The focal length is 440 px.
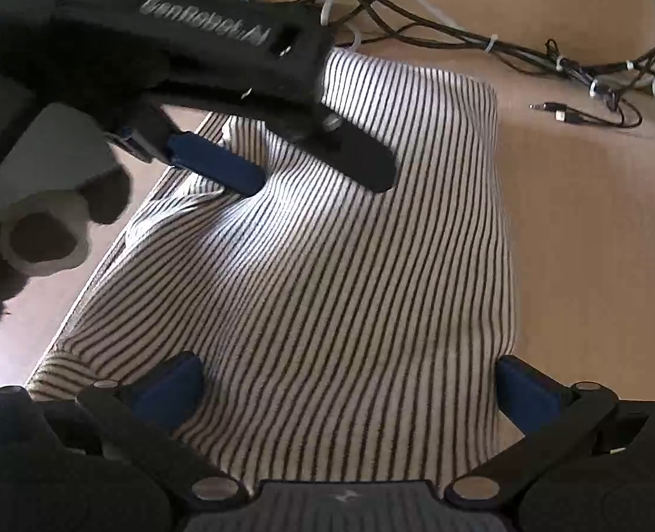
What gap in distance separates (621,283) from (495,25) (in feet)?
1.070

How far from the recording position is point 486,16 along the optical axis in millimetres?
390

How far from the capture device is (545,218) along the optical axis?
0.241 metres

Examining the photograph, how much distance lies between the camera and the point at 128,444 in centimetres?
6.5

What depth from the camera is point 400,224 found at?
179mm

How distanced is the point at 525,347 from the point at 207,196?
6.83 inches

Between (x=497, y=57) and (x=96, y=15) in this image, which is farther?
(x=497, y=57)

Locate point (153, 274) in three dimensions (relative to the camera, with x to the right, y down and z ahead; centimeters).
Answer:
(-7.4, 0.4, 17.9)

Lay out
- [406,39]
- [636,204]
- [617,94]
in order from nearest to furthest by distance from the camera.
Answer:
[636,204]
[617,94]
[406,39]

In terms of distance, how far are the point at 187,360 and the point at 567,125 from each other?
1.120 ft

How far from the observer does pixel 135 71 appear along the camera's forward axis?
0.330 feet

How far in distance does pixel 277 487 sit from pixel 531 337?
161 mm

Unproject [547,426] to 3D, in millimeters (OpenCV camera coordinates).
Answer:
(40, 30, 70)

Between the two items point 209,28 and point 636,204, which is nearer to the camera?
point 209,28

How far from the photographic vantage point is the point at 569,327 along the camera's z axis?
0.186 metres

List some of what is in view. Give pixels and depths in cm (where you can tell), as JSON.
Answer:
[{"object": "black-and-white striped knit garment", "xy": [341, 267]}, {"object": "light wooden tabletop", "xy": [591, 238], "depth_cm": 22.7}]

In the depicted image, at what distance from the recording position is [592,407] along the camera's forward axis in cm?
7.3

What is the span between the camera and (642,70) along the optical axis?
332 mm
